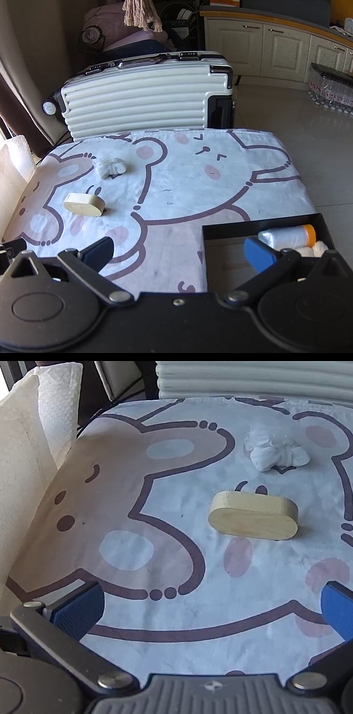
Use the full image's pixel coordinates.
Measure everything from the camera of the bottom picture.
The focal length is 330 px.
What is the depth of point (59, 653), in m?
0.068
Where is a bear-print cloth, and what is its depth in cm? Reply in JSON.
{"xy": [169, 495], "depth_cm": 39.1}
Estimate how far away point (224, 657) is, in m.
0.266
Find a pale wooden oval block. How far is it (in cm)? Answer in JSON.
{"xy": [253, 521], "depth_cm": 33.0}
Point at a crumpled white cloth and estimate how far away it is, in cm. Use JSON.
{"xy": [275, 451], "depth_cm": 39.3}
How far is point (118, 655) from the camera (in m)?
0.268
